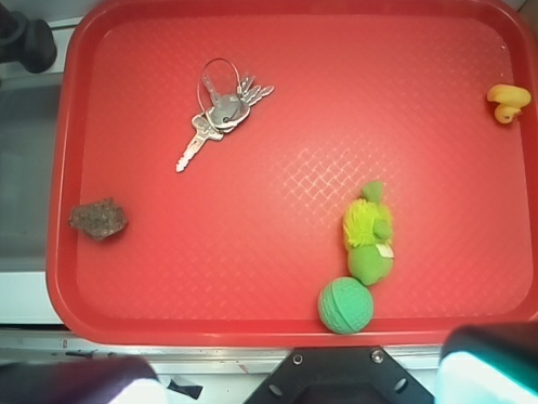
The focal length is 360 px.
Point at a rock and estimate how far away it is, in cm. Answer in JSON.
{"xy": [99, 218], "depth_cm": 26.5}
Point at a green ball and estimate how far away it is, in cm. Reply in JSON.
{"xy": [345, 304], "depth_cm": 24.5}
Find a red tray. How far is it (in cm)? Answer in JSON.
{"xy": [305, 327], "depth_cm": 26.3}
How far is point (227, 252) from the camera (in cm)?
27.8
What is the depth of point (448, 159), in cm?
29.1
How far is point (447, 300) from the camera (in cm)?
27.9
